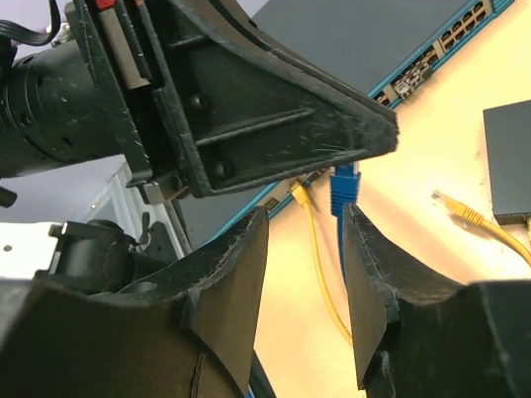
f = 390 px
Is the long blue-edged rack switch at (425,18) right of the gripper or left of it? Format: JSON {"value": "right"}
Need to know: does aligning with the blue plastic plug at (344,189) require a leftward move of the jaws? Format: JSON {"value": false}
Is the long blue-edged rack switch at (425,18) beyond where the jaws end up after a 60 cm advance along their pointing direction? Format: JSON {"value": false}
